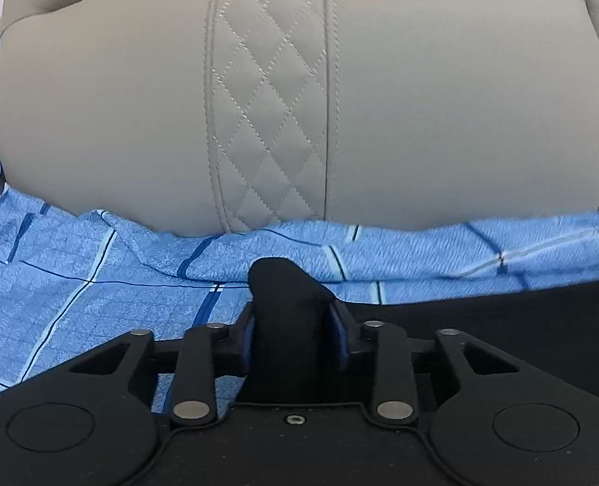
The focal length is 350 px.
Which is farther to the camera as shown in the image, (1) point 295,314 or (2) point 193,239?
(2) point 193,239

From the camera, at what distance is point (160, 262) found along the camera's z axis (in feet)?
0.804

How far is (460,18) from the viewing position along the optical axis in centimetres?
19.6

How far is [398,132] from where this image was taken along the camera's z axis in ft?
0.727

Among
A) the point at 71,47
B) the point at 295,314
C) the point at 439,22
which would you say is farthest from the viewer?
the point at 71,47

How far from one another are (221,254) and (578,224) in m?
0.282

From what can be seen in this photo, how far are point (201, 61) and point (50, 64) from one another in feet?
0.569

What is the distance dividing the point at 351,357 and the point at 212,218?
19.0 cm

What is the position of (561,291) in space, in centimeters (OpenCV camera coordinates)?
(15.4, 3.1, 16.2)

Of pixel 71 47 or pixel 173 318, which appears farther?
pixel 71 47

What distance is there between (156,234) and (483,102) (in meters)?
0.273

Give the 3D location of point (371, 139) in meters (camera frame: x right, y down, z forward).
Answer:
(0.049, -0.069, 0.225)

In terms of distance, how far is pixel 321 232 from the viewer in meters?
0.244

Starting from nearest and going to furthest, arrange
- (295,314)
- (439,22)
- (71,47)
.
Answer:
(295,314)
(439,22)
(71,47)

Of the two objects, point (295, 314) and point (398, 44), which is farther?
point (398, 44)

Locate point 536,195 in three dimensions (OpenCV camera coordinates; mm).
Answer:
(192, -36, 233)

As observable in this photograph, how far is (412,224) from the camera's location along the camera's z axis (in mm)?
245

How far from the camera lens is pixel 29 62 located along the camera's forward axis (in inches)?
9.54

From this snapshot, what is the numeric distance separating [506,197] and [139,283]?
0.923ft

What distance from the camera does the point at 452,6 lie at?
19.5 cm

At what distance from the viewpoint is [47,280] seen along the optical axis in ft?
0.728

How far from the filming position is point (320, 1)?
0.199m

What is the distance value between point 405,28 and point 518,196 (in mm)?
153
